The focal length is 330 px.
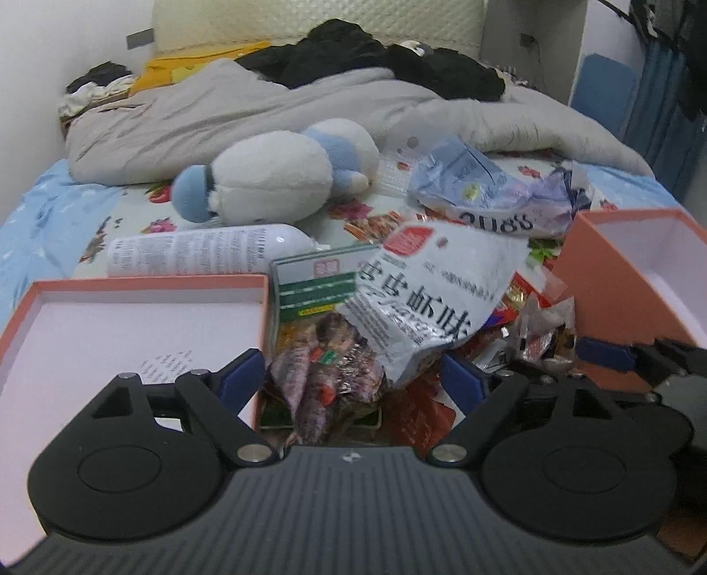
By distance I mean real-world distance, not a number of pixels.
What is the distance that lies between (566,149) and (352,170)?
0.567 m

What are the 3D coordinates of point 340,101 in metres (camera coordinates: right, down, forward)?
(-0.022, -0.284, 0.479)

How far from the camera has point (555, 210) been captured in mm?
346

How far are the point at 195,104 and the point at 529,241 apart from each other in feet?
2.326

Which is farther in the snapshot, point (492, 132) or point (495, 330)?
point (492, 132)

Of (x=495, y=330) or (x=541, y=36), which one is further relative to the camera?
(x=541, y=36)

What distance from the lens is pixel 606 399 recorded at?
69 millimetres

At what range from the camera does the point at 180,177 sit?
0.299m

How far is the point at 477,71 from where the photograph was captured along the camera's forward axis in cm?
67.4

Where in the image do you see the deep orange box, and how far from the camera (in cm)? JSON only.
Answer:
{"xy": [628, 283], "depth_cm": 19.8}

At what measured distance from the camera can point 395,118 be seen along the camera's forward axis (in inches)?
18.19

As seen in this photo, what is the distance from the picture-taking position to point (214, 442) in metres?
0.062

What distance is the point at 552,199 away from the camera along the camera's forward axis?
0.344 meters

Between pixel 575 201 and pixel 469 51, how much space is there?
171.8 cm

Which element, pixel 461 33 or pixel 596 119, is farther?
pixel 461 33

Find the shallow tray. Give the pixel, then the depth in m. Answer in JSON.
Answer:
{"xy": [133, 283], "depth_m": 0.262}

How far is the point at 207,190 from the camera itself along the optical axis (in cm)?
30.0

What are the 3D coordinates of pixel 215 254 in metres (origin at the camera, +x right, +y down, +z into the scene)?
(-0.120, -0.021, 0.270)

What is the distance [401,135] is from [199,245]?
321 mm
